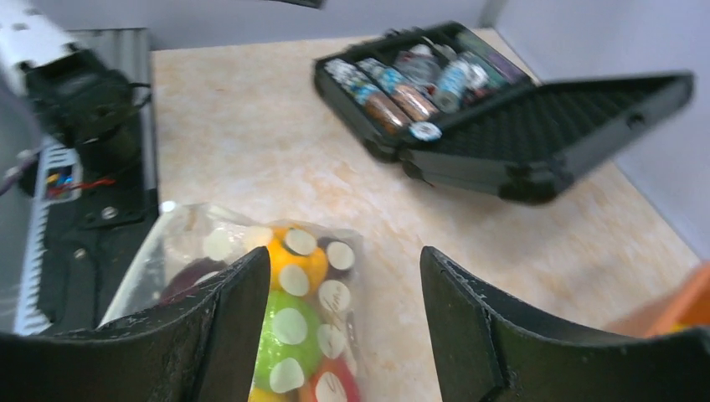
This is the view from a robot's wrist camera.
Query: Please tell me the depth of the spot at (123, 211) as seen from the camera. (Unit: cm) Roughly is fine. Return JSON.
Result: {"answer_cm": 43}
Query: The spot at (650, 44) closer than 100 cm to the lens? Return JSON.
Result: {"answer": true}
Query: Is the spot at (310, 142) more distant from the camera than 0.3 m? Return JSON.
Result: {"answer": true}
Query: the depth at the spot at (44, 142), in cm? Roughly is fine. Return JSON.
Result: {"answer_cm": 47}
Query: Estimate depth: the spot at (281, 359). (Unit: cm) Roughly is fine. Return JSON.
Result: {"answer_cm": 27}
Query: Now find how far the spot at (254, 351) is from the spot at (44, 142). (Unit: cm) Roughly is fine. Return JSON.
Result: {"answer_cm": 53}
